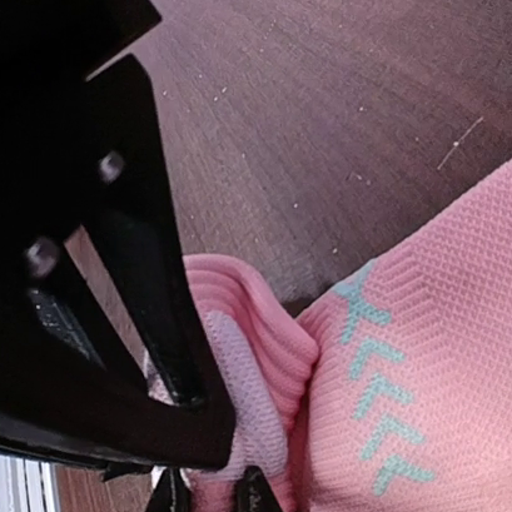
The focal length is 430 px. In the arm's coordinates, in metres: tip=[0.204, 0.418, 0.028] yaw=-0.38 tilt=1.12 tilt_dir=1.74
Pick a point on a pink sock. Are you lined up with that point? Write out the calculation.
Pink sock: at (447, 363)
Where the gripper would land, going straight down: (273, 479)
Error right in the image ≈ 0.055 m
Error up in the image ≈ 0.021 m
Image right, in the arm's axes = (cos(yaw), sin(yaw)) = (cos(-0.38), sin(-0.38)) = (0.929, -0.371)
Image up, in the arm's axes = (-sin(yaw), cos(yaw)) = (0.371, 0.929)
Move = error right × image right + error up × image up = 0.055 × (0.929, -0.371) + 0.021 × (0.371, 0.929) = (0.059, -0.001) m
Target = tip + move = (0.204, 0.418) + (0.059, -0.001) = (0.263, 0.417) m
Length of the move = √(0.059² + (-0.001)²) = 0.059 m
Lined up (within 0.02 m)? 0.059 ≥ 0.02, so no
